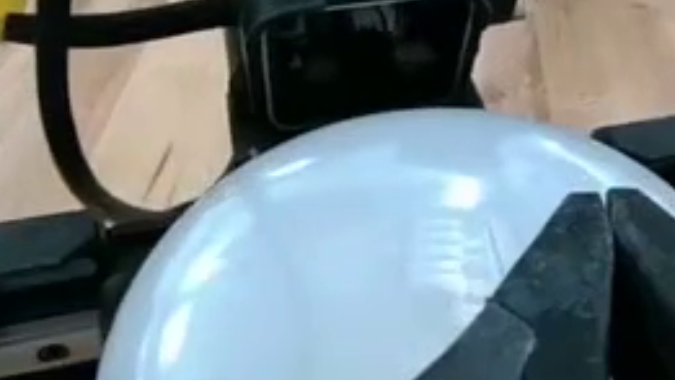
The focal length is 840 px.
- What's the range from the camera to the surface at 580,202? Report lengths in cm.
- 9.8 cm
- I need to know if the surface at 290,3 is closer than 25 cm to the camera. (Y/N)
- Y
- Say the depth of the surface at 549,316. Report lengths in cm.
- 7.0 cm
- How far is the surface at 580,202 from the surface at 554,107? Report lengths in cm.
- 32.1 cm
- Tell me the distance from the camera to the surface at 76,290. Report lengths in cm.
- 17.3 cm
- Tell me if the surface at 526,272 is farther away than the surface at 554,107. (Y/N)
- N
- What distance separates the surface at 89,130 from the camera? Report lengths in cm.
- 41.3 cm
